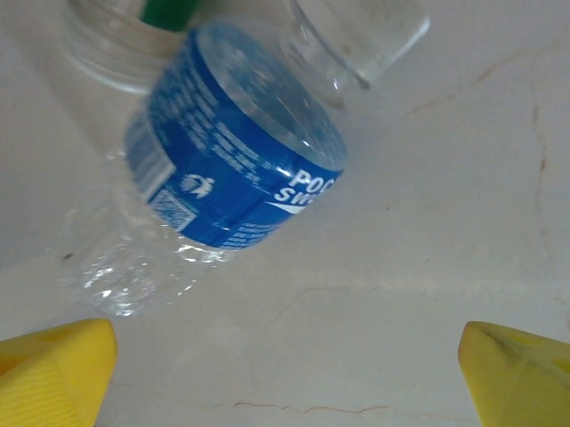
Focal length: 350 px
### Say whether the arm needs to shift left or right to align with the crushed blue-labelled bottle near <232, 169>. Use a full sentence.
The side of the gripper that the crushed blue-labelled bottle near <232, 169> is on is the left.

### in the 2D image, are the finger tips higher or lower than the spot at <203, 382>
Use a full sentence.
The finger tips are higher in the 2D image.

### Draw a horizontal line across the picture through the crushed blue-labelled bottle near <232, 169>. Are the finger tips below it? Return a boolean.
True.

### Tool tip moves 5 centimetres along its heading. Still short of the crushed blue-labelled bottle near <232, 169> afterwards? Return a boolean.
False

